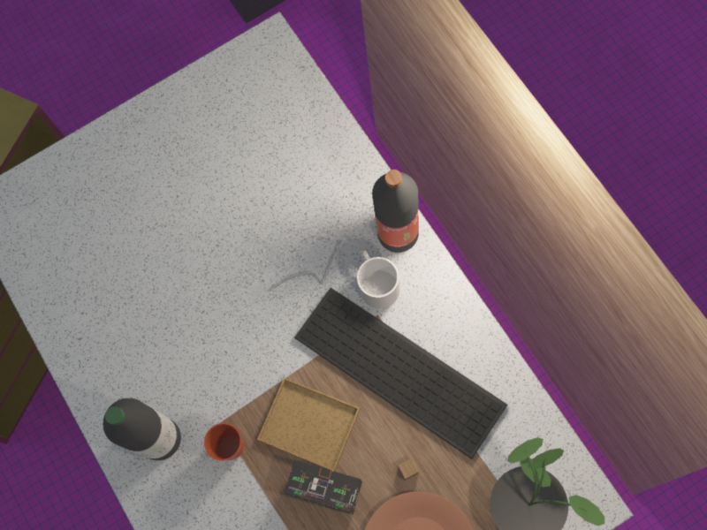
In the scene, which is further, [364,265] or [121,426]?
[364,265]

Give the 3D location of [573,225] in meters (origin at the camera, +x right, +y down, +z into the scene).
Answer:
(0.437, -0.078, 1.971)

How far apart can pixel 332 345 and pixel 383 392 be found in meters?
0.141

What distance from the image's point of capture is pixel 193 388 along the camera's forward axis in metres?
2.040

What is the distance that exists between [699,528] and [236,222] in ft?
5.257

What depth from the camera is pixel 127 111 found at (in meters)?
2.241

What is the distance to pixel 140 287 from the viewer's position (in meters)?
2.114

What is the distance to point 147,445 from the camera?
183.1cm

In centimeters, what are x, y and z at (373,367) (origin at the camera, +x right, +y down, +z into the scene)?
(4.0, 20.8, 200.8)

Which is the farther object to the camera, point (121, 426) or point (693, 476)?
point (693, 476)

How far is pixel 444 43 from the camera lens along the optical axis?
6.782ft

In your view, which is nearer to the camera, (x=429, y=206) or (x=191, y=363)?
(x=191, y=363)

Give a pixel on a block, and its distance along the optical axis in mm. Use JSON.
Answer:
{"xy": [408, 469], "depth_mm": 1930}

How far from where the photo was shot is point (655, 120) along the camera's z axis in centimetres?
314.6

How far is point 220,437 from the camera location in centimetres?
198.5

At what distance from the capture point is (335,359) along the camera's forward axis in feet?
6.624

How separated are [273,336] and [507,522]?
0.608m

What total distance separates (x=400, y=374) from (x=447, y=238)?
1.136 meters
